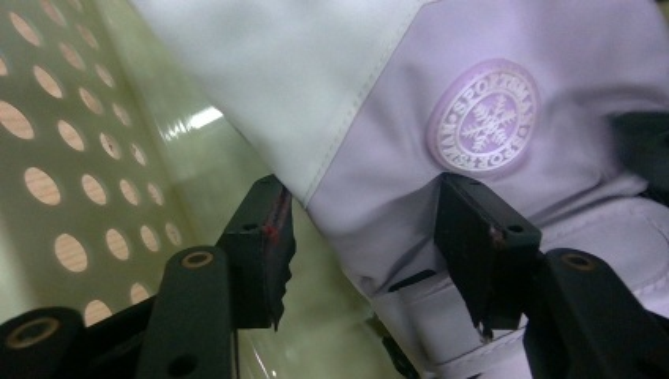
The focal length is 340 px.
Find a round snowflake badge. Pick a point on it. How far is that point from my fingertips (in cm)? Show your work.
Where the fingertips would meet: pixel (363, 212), depth ≈ 11.4 cm
Round snowflake badge: pixel (483, 114), depth ≈ 7.9 cm
Forward = object depth − fingertip depth = 7.9 − 11.4 = -3.5 cm
Right of the fingertips ≈ 2.5 cm
Down from the fingertips ≈ -2.5 cm
Total distance = √(forward² + right² + down²) = √((-3.5)² + 2.5² + (-2.5)²) = 5.0 cm
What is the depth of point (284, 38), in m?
0.07
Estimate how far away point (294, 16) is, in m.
0.07
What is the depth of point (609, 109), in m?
0.09
